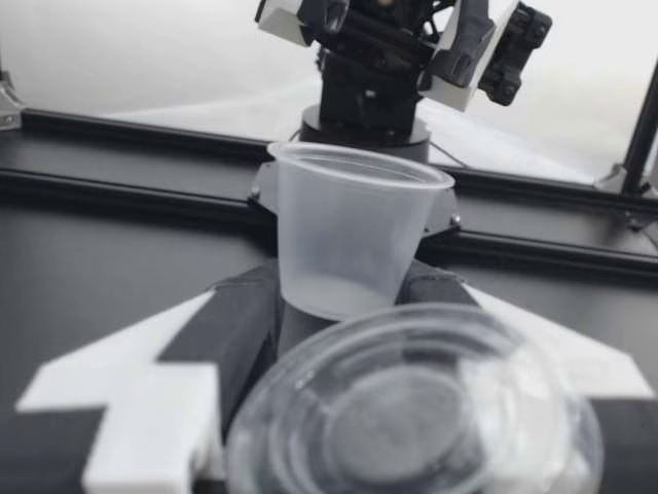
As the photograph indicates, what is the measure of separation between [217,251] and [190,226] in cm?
5.1

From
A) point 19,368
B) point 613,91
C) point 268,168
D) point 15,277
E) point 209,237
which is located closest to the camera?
point 19,368

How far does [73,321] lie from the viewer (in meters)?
0.449

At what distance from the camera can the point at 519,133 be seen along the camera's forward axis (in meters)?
0.873

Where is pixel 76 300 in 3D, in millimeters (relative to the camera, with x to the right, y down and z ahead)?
(-196, 41, 471)

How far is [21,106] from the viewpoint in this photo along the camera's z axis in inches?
30.56

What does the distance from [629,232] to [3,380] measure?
0.592 meters

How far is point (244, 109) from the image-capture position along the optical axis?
3.018 ft

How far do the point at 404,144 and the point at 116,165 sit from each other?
321mm

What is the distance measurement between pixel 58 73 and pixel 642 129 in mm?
705

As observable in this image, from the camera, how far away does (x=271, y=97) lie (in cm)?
94.2

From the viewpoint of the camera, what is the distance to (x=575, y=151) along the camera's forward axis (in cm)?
86.2

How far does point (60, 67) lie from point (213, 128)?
20.1 centimetres

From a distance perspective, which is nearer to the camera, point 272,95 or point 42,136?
point 42,136

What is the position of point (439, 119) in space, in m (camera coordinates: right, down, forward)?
(0.126, -0.172, 0.915)

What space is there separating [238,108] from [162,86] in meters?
0.105

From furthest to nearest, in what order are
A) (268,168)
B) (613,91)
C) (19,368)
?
(613,91), (268,168), (19,368)

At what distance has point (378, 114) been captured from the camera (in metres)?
0.573

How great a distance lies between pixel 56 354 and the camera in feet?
1.367

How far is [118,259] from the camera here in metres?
0.524

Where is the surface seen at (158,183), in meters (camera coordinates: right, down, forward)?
(-0.193, -0.060, 0.663)

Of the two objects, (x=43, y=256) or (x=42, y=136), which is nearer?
(x=43, y=256)
